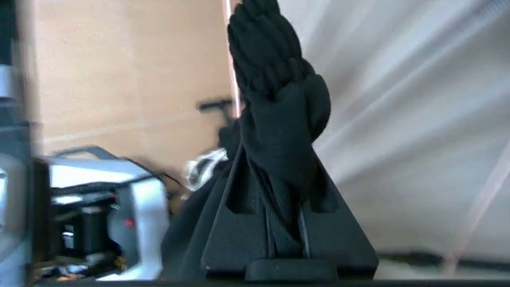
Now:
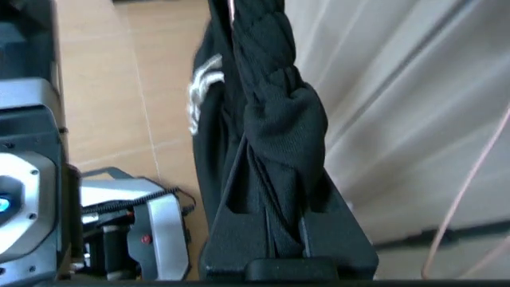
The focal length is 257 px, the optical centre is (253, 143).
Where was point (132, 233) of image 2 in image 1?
[114, 217]
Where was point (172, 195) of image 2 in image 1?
[157, 179]
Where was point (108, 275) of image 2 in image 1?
[90, 256]
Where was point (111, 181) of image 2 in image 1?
[93, 161]
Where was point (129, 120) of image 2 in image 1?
[116, 94]
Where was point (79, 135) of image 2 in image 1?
[59, 107]
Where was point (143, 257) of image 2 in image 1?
[124, 241]
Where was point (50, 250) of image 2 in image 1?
[18, 264]
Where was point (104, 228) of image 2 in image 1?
[86, 209]
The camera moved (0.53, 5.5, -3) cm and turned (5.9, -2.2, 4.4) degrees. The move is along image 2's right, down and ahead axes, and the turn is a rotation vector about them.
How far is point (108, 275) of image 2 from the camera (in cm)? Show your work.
Match in image 1: (90, 256)
Lens distortion: small
With the camera's turn undone = (90, 256) rotated by (-5.9, 2.2, -4.4) degrees = (105, 299)
Shift in y = 299 - 275 = 24 px
Pixels from centre = 299 - 143 = 156 px
Depth = (focal length * move down - pixels from centre * move ahead) / shift = (257 * 5.5 - 156 * (-3)) / 24 = (1413.5 - (-468)) / 24 = 1881.5 / 24 = 78.4 cm
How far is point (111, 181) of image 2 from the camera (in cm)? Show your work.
Match in image 1: (93, 161)
Lens distortion: small
With the camera's turn undone = (93, 161) rotated by (-5.9, 2.2, -4.4) degrees = (107, 199)
Shift in y = 199 - 181 = 18 px
Pixels from centre = 199 - 143 = 56 px
Depth = (focal length * move down - pixels from centre * move ahead) / shift = (257 * 5.5 - 56 * (-3)) / 18 = (1413.5 - (-168)) / 18 = 1581.5 / 18 = 87.9 cm
